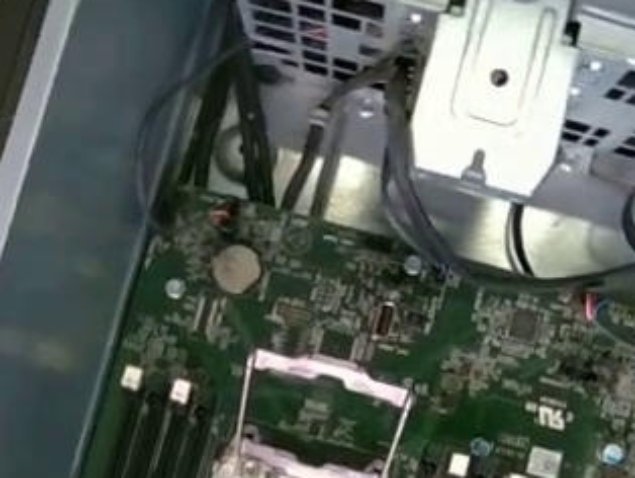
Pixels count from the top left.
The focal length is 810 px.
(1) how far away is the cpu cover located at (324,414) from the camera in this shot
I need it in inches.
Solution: Approx. 13.0 inches.
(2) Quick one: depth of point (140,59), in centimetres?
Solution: Approx. 28.9 centimetres.
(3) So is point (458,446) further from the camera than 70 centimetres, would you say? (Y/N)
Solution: N.
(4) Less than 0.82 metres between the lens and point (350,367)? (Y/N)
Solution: Y.
